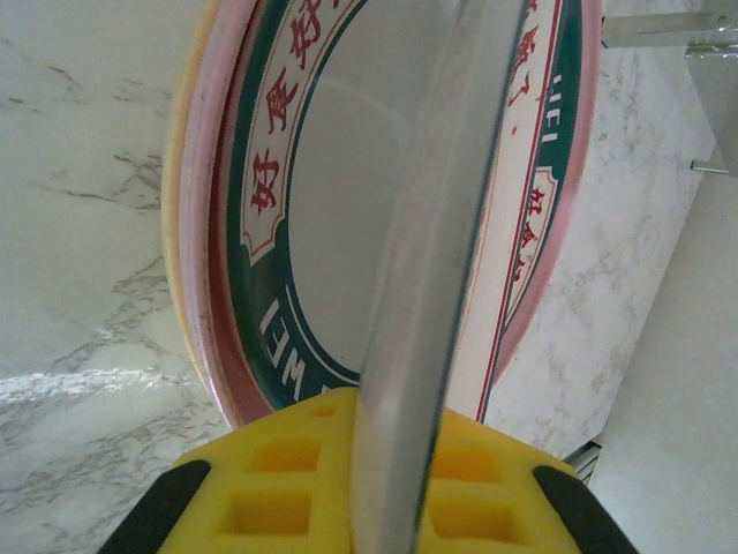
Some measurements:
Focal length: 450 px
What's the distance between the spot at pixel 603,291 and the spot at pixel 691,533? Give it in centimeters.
approx. 46.4 cm
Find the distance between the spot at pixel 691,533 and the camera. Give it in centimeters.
approx. 62.8 cm
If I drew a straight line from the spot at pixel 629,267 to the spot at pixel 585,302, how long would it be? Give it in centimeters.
approx. 11.7 cm
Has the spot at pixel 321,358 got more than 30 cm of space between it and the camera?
nope
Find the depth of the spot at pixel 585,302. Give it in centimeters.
approx. 39.2 cm
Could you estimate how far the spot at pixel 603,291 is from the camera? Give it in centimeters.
approx. 42.4 cm
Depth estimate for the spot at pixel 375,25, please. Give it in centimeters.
approx. 12.5 cm
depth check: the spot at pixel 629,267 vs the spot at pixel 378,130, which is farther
the spot at pixel 629,267
